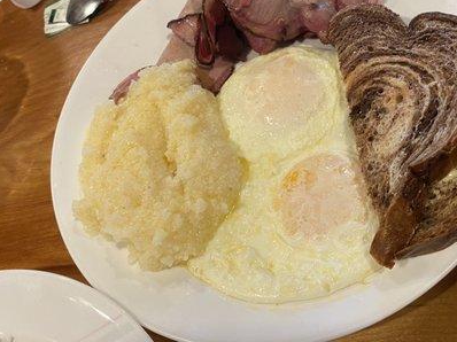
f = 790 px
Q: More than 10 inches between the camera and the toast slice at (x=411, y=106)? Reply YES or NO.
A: YES
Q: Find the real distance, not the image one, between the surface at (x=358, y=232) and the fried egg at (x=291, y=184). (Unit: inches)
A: 1.8 inches
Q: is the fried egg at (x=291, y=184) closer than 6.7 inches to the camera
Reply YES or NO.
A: NO
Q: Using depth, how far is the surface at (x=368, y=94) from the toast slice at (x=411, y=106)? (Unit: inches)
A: 1.1 inches
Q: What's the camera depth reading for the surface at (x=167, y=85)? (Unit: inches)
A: 17.5 inches
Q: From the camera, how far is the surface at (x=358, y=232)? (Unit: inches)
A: 15.7 inches
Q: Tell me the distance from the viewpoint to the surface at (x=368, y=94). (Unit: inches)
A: 16.4 inches
